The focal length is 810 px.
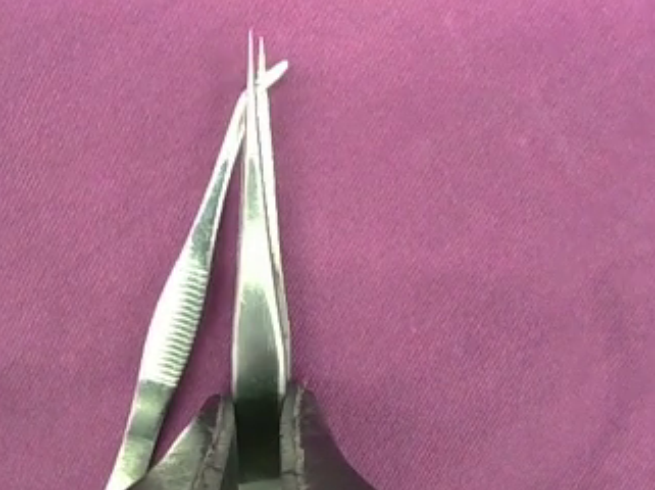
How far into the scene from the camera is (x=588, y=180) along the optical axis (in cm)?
14.5

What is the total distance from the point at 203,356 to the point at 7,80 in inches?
2.31

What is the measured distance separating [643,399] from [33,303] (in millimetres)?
113

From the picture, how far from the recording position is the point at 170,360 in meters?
0.14

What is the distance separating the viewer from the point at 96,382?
14.4cm

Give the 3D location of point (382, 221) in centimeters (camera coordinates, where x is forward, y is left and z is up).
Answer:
(14.4, -1.0, 0.4)

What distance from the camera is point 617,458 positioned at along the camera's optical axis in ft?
0.49

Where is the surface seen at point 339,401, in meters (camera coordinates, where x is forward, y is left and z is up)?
(0.147, -0.002, -0.029)

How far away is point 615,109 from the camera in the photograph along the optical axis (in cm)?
14.4

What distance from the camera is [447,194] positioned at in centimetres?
14.4

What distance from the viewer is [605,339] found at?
0.15m

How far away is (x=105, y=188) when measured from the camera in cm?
14.1

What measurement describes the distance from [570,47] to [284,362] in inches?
2.89

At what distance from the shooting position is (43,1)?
0.453ft

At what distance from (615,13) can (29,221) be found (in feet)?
0.35

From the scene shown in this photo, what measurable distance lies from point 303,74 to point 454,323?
5.2cm

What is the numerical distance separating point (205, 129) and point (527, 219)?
0.06m

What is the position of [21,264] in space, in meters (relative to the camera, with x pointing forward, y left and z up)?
(0.142, 0.055, -0.003)
